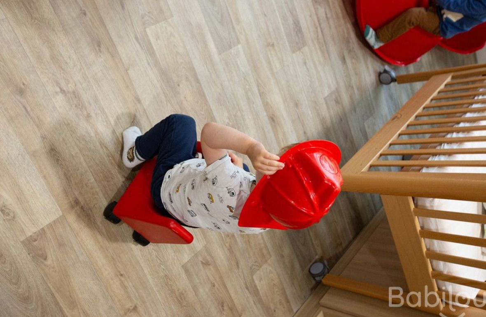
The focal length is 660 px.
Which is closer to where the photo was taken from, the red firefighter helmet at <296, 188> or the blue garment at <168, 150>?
the red firefighter helmet
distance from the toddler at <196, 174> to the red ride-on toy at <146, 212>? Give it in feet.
0.6 feet
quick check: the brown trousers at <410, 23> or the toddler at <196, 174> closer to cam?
the toddler
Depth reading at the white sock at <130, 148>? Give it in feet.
6.1 feet
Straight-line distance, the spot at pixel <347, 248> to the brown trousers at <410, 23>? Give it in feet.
3.1 feet
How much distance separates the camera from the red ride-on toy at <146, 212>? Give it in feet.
5.8 feet
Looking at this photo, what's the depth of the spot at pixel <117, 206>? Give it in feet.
6.0 feet
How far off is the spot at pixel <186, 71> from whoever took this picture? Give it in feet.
6.9 feet
